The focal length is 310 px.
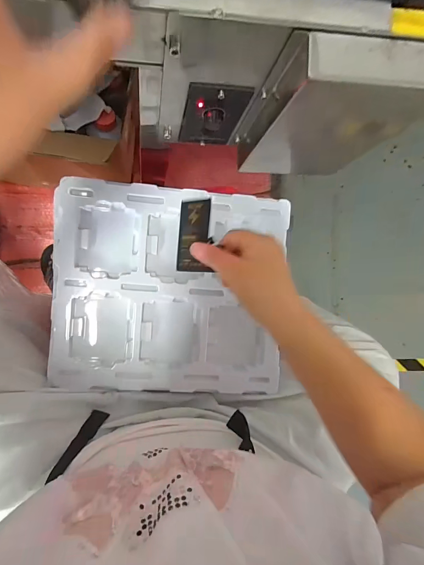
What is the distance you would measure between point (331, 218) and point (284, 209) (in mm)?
694

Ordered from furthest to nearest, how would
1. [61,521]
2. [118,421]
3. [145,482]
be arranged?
[118,421]
[145,482]
[61,521]

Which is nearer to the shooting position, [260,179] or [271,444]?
[271,444]

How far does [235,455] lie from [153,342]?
202mm

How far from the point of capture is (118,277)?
0.403 m

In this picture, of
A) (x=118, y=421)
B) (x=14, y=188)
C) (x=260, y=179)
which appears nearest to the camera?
(x=118, y=421)

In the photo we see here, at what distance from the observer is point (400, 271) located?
3.827 feet

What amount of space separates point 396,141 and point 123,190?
1.094 m

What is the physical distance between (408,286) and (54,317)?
3.869 feet

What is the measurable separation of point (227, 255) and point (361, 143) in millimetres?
1021

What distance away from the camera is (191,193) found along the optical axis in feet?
1.394

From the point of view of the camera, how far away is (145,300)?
40.9cm

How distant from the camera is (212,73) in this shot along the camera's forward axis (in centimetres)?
36.4

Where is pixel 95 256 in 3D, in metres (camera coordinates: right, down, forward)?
(-0.162, -0.033, 0.399)

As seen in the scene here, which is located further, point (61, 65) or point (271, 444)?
point (271, 444)

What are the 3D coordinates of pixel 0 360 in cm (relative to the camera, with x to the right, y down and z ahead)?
(-28.9, 10.6, 37.4)

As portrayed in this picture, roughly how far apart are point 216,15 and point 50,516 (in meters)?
0.353

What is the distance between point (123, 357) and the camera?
399 millimetres

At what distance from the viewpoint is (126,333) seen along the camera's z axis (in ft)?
1.320

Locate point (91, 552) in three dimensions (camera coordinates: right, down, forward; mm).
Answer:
(-68, 150, 154)

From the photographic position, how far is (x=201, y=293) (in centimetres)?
42.4

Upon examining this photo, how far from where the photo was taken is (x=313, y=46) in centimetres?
23.3

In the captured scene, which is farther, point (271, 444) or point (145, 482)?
point (271, 444)
